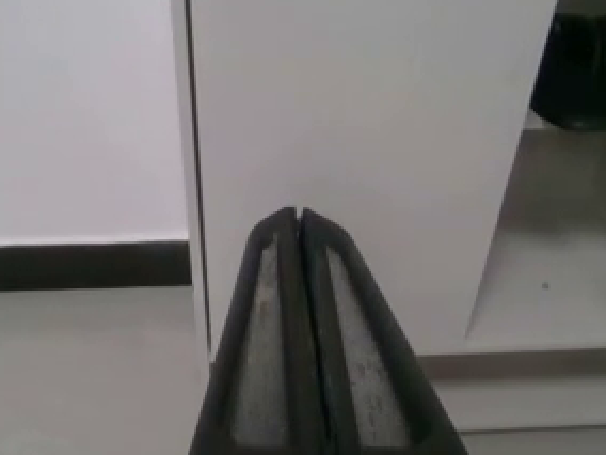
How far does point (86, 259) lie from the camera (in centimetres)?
76.0

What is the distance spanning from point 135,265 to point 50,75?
232 mm

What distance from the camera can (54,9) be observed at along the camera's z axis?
61.0 cm

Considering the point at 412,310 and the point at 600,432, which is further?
the point at 600,432

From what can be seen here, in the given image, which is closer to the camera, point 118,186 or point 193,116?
point 193,116

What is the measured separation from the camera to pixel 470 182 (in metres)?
0.49

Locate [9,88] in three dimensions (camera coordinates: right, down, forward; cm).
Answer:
(-28.2, -13.3, 64.6)

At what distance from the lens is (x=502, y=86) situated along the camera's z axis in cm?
45.2

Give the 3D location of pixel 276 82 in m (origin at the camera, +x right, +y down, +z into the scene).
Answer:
(-0.018, -0.088, 0.428)

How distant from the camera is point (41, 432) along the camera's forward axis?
64.0 cm

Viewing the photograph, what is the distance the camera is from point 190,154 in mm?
447

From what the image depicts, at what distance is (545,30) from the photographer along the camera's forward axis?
0.43m

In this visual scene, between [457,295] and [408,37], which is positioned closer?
[408,37]

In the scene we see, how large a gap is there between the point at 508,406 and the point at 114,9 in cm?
53.6

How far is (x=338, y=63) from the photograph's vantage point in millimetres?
426

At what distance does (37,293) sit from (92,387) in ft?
0.51

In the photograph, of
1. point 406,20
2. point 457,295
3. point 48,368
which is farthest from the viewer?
point 48,368

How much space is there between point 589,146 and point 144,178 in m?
0.47

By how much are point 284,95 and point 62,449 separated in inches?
16.22

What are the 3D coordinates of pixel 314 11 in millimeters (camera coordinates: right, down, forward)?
(5, -123, 406)

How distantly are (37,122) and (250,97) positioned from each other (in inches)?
13.07

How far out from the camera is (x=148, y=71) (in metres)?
0.65

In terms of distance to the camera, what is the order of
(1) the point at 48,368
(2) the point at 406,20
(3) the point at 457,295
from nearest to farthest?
(2) the point at 406,20
(3) the point at 457,295
(1) the point at 48,368
